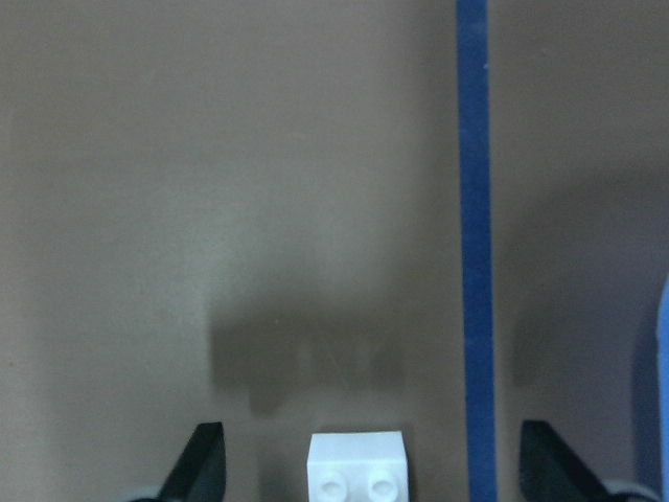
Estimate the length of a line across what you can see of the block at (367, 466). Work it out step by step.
True span: about 3.2 cm
Edges: (306, 466), (408, 466)
Span in pixels = 408 - 306 = 102 px
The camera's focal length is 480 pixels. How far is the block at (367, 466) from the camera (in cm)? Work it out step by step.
Depth = focal length * true span / span in pixels = 480 * 3.2 / 102 = 15.1 cm
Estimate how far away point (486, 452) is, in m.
0.168
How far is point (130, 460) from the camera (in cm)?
17.2
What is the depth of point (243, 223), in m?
0.160
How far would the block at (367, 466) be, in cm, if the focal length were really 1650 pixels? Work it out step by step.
Depth = focal length * true span / span in pixels = 1650 * 3.2 / 102 = 51.8 cm
